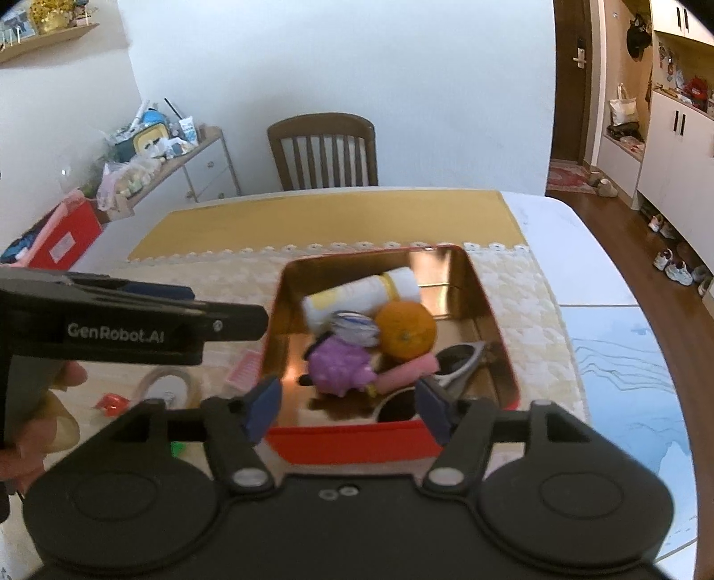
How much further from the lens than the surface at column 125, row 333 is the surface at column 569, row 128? Seen from the camera, the surface at column 569, row 128 lies further off than the surface at column 125, row 333 by about 2022 mm.
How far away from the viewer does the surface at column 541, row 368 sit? The surface at column 541, row 368 appears at a camera distance of 265 mm.
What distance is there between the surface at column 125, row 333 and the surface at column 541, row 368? The actual distance between the surface at column 125, row 333 and the surface at column 541, row 368 is close to 309 mm.
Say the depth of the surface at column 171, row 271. Measured from the camera, the surface at column 171, row 271 is 469 mm away.
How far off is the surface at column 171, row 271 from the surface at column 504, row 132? The distance of the surface at column 504, row 132 from the surface at column 171, row 271 is about 1164 mm.
